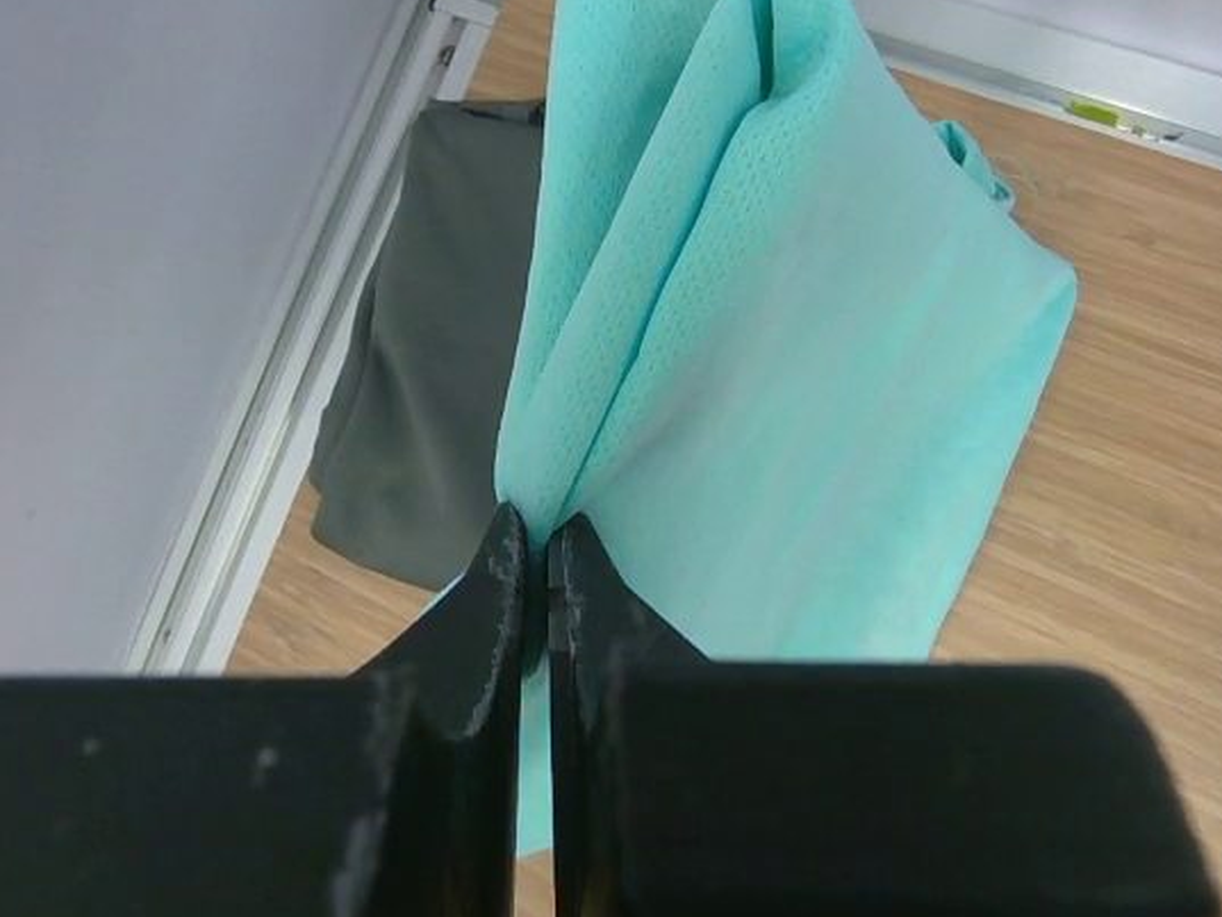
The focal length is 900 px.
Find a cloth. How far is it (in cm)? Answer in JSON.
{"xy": [410, 422], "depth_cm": 36.2}
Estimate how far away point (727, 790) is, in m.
0.031
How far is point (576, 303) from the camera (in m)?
0.134
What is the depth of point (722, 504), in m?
0.182
